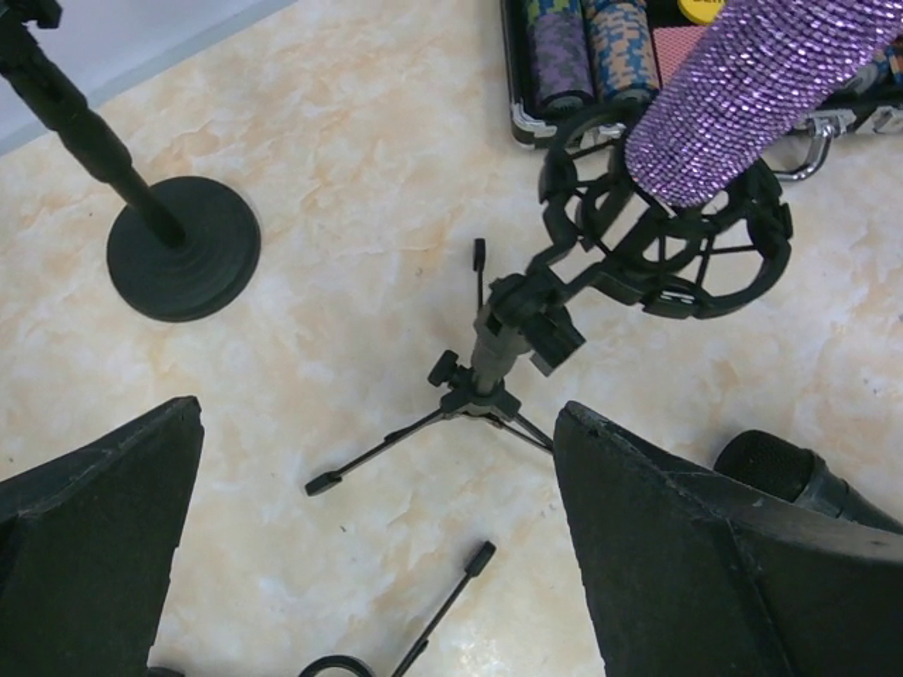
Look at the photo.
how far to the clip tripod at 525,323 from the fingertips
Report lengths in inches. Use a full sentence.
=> Distance from the claw tips to the clip tripod at 525,323 is estimated at 3.0 in.
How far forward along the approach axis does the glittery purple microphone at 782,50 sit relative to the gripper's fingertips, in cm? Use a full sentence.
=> In the pointing direction, the distance still to close between the jaws and the glittery purple microphone at 782,50 is 7.1 cm.
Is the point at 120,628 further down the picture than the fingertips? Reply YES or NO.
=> YES.
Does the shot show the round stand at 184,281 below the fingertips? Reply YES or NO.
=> NO.
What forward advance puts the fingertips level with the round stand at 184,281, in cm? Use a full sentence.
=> In the pointing direction, the distance still to close between the jaws and the round stand at 184,281 is 21.7 cm.
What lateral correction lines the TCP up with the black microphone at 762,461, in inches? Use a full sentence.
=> The left-right offset of the black microphone at 762,461 with respect to the end effector is 8.3 in right.
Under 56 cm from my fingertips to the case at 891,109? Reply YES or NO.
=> YES.
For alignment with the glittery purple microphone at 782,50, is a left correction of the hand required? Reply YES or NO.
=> NO.
